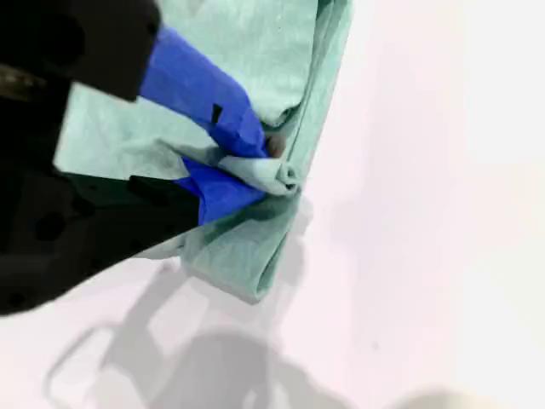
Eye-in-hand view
Operator: What's the camera depth reading for the point at column 377, row 328?
Options: 0.079 metres | 0.041 metres | 0.021 metres | 0.153 metres
Robot: 0.079 metres
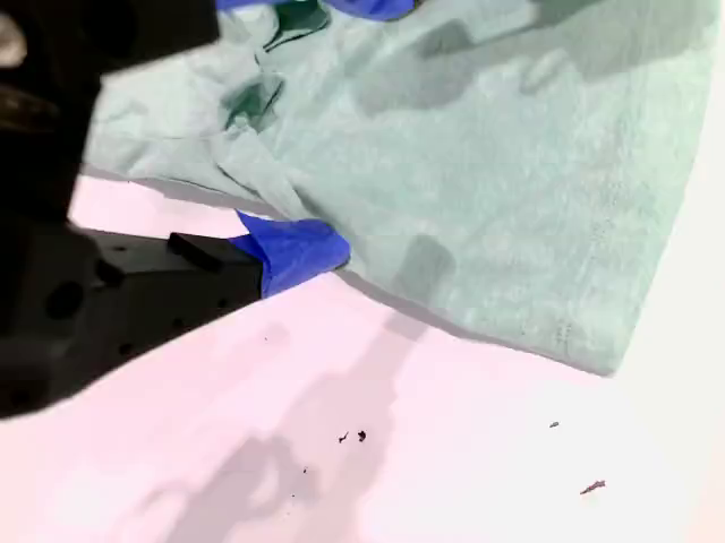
Operator: What's the camera depth reading for the point at column 411, row 379?
Options: 0.197 metres | 0.131 metres
Robot: 0.131 metres
